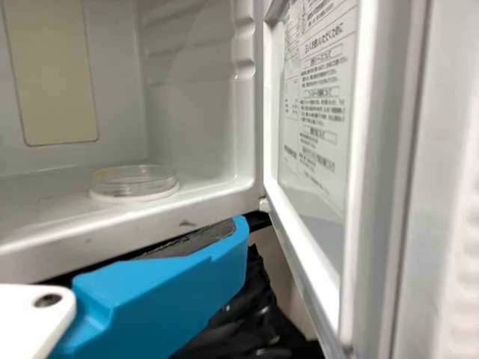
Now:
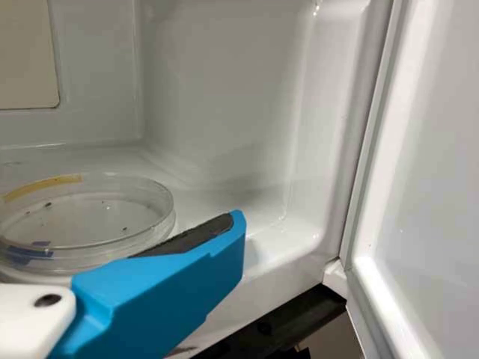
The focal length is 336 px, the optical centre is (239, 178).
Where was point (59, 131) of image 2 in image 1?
[98, 155]
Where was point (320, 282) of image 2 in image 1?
[258, 209]
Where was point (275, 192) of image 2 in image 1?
[229, 167]
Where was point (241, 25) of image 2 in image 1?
[203, 84]
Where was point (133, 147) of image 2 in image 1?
[144, 162]
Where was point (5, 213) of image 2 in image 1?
[97, 182]
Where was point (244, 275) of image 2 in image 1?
[215, 195]
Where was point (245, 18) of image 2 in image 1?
[205, 81]
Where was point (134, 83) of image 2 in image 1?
[141, 123]
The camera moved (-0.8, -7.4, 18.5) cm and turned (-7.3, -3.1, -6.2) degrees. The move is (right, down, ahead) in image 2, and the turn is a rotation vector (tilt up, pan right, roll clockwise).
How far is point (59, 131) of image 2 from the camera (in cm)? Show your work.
Match in image 1: (98, 155)
Lens distortion: small
With the camera's turn undone = (98, 155) rotated by (7.3, 3.1, 6.2) degrees = (122, 98)
Parallax in x = 122 − 59 = 63 px
Pixels from centre = 122 − 239 = -117 px
Depth = (focal length × move right − pixels from centre × move ahead) ÷ parallax = (336 × (-0.8) − (-117) × 18.5) ÷ 63 = (-268.8 − (-2164.5)) ÷ 63 = 1895.7 ÷ 63 = 30.1 cm
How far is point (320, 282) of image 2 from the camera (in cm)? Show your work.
Match in image 1: (258, 209)
Lens distortion: small
With the camera's turn undone = (258, 209) rotated by (7.3, 3.1, 6.2) degrees = (275, 169)
Parallax in y = 169 − 282 = -113 px
Pixels from centre = 169 − 178 = -9 px
Depth = (focal length × move down − pixels from centre × move ahead) ÷ parallax = (336 × (-7.4) − (-9) × 18.5) ÷ (-113) = (-2486.4 − (-166.5)) ÷ (-113) = -2319.9 ÷ (-113) = 20.5 cm
